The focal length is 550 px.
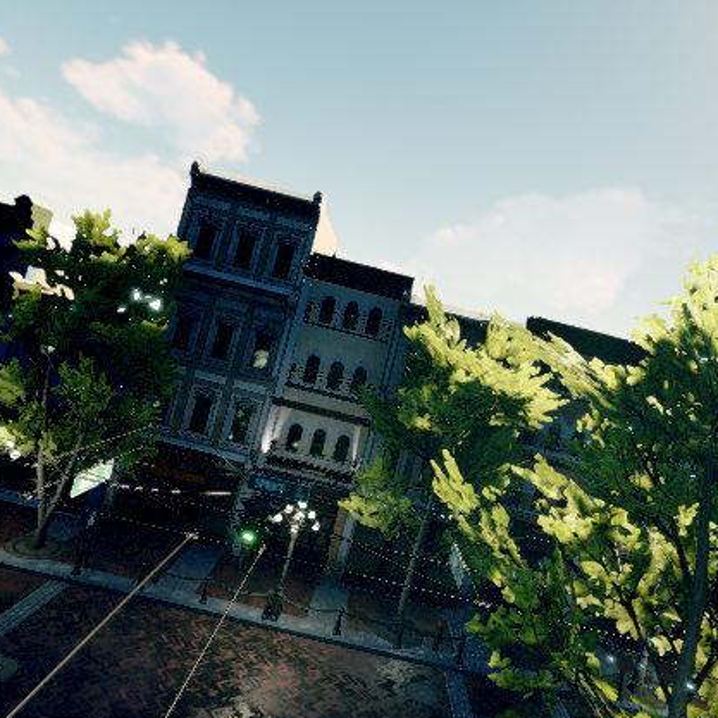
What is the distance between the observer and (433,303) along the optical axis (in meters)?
17.8

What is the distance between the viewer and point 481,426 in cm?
2056

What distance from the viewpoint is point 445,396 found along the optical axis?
16.1m

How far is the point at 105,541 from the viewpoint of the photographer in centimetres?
2105

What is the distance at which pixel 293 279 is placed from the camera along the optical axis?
2244 centimetres

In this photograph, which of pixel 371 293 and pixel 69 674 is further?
pixel 371 293

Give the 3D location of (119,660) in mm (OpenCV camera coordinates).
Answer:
(-5944, 7553, 14914)

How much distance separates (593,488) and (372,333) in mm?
17004

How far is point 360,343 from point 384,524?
8.08m

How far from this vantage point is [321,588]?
2107 centimetres

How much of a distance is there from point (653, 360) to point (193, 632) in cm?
1543

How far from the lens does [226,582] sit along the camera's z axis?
65.4 ft

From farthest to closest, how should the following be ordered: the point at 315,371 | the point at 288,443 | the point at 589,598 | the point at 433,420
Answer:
the point at 288,443
the point at 315,371
the point at 433,420
the point at 589,598

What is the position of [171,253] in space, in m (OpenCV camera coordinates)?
(-5.96, -3.43, 18.16)

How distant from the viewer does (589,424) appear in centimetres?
673

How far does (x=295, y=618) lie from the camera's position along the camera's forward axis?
18462 millimetres

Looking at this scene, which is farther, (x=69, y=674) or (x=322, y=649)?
(x=322, y=649)

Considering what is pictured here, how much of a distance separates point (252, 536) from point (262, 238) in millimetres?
13234

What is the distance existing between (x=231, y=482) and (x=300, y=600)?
5308mm

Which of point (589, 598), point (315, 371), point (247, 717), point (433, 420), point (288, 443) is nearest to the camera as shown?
point (589, 598)

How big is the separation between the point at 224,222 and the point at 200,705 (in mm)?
16257

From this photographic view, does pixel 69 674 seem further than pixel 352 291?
No

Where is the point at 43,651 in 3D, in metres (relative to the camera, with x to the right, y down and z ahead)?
(-7.64, 7.13, 14.66)
